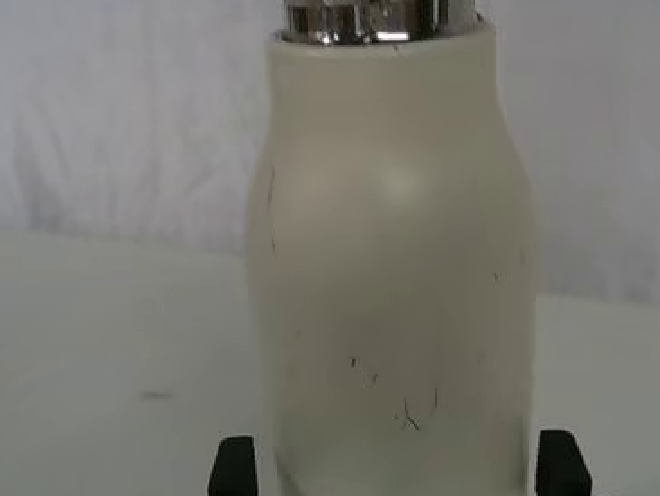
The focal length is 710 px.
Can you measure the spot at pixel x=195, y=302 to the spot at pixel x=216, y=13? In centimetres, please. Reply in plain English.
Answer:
The distance from the spot at pixel x=195, y=302 to the spot at pixel x=216, y=13 is 22.2 cm.
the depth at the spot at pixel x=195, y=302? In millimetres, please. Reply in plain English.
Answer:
From where the picture was taken, the spot at pixel x=195, y=302 is about 482 mm away.
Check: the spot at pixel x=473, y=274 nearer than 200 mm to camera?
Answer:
Yes
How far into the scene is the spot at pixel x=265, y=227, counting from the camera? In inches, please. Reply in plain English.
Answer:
The z-distance from the camera to the spot at pixel x=265, y=227 is 5.8 in.
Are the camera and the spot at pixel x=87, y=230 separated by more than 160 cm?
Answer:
No
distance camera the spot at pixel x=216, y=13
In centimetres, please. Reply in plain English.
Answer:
Seen from the camera, the spot at pixel x=216, y=13 lies at a depth of 53.7 cm.
